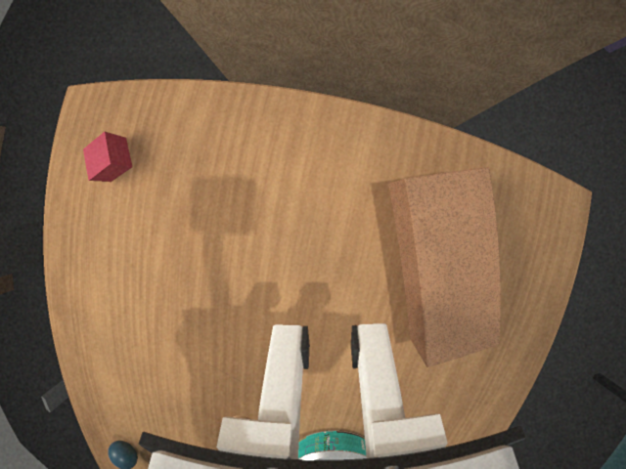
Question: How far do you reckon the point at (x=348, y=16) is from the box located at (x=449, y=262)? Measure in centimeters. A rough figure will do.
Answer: 36 cm

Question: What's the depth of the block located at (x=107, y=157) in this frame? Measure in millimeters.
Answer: 171 mm

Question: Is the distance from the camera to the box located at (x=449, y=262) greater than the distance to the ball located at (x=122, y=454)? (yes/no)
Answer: No

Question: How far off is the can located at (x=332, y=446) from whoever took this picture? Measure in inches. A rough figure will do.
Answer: 8 in

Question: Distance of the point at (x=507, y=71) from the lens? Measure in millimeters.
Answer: 298 mm

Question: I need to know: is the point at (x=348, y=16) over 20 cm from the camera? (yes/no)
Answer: Yes

